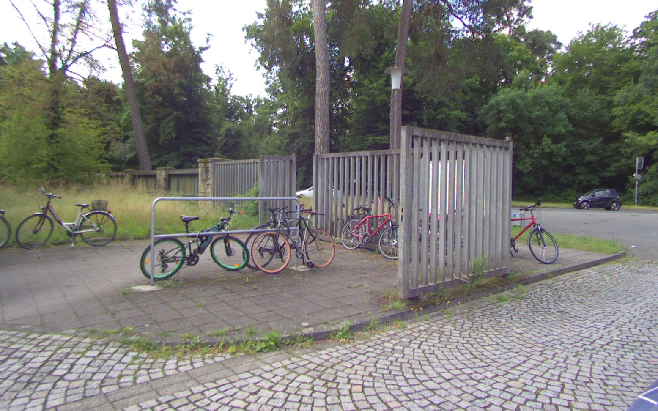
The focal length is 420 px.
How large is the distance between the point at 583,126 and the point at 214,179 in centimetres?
4250

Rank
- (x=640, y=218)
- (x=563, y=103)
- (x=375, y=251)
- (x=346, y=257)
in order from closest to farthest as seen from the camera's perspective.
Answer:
(x=346, y=257), (x=375, y=251), (x=640, y=218), (x=563, y=103)

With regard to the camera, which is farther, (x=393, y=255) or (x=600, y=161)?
(x=600, y=161)

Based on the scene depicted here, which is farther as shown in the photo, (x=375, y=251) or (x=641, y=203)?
(x=641, y=203)

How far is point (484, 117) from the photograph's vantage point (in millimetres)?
43364

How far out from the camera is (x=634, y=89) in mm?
40045

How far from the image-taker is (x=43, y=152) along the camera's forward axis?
2185 cm

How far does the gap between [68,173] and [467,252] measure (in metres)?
23.3

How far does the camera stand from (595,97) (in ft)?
139

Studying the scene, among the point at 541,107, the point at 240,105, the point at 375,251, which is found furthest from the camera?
the point at 240,105

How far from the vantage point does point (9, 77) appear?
70.6 ft

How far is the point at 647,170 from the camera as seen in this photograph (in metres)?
39.3

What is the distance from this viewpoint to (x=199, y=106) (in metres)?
49.7

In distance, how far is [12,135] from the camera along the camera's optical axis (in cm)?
2283

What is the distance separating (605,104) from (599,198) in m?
20.5

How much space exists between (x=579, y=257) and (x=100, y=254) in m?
9.93

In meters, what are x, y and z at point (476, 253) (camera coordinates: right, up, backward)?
(2.20, -0.69, -6.39)

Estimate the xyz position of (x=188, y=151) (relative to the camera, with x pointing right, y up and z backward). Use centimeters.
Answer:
(-1561, 575, -4580)

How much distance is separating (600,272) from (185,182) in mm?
16018

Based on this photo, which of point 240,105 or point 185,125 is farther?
point 240,105

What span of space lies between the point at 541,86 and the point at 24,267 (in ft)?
138

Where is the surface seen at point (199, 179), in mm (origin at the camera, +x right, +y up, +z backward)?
(-5104, 1009, -16345)

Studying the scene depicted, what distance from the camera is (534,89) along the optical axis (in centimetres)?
3911
